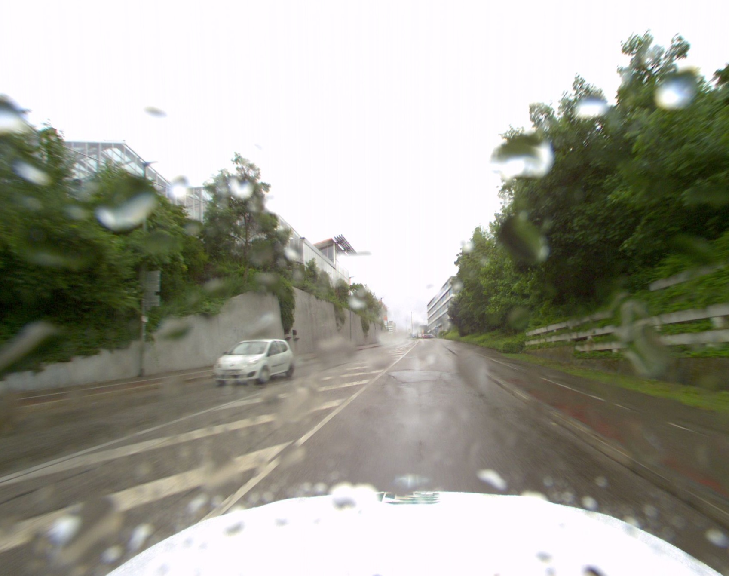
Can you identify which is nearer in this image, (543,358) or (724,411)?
(724,411)

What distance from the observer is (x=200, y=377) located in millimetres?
15385

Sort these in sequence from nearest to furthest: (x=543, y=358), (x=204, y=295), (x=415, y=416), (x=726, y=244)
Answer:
(x=415, y=416), (x=726, y=244), (x=543, y=358), (x=204, y=295)

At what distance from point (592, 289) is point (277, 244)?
17.4 m

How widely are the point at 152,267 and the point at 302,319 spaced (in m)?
18.0

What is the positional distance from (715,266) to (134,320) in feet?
61.1

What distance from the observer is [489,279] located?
32958 millimetres

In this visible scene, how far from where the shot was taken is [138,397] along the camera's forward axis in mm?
11402

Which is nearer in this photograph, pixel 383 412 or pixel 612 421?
pixel 612 421

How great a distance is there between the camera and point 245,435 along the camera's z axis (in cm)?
638

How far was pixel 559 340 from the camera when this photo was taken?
19146 millimetres

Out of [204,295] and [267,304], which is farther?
[267,304]

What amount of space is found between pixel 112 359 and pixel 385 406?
453 inches

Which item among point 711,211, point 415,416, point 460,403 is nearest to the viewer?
point 415,416

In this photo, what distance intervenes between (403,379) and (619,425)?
28.0 ft

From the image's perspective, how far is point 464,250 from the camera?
2091 inches

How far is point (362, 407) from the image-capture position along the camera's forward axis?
8500mm

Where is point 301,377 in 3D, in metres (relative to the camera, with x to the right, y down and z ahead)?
(-2.23, 3.20, 14.97)

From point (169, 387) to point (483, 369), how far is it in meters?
10.8

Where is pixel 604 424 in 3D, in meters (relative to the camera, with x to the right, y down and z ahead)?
(3.54, 1.98, 5.68)

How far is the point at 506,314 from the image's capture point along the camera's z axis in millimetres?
30116

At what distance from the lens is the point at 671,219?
12765 millimetres

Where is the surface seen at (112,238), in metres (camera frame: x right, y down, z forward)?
(-8.15, -1.50, 14.67)
